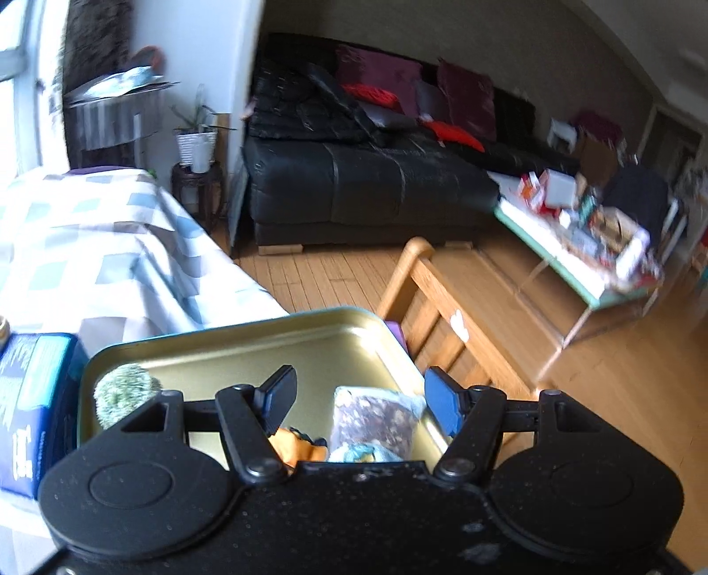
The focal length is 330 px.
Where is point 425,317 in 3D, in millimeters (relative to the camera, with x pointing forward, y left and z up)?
(357, -69, -30)

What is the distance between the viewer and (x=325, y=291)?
1.02 metres

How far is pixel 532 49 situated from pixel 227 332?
3583mm

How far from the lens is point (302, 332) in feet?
1.08

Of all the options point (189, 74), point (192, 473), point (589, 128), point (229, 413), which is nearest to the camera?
point (192, 473)

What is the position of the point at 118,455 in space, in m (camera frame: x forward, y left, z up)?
(0.047, 0.050, -0.034)

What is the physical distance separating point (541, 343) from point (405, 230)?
2.133 feet

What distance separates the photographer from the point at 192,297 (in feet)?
1.44

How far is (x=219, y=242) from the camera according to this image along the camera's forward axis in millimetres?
1101

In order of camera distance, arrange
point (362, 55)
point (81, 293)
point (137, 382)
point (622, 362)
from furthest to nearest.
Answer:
1. point (362, 55)
2. point (622, 362)
3. point (81, 293)
4. point (137, 382)

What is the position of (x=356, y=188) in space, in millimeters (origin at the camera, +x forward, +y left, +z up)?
(1007, 20, 322)

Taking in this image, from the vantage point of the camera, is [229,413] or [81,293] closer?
[229,413]

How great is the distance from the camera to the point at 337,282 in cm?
106.5

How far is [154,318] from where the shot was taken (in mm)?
325

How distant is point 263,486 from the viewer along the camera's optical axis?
1.95 inches

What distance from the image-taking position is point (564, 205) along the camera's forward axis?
1.18 m

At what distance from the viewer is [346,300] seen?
100.5 cm

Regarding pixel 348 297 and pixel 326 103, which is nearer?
pixel 348 297

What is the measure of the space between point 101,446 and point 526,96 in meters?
3.65

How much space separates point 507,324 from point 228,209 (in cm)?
108.2

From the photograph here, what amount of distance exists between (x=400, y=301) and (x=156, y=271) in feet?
1.08

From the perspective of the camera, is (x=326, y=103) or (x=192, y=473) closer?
(x=192, y=473)

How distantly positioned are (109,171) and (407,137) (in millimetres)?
1236
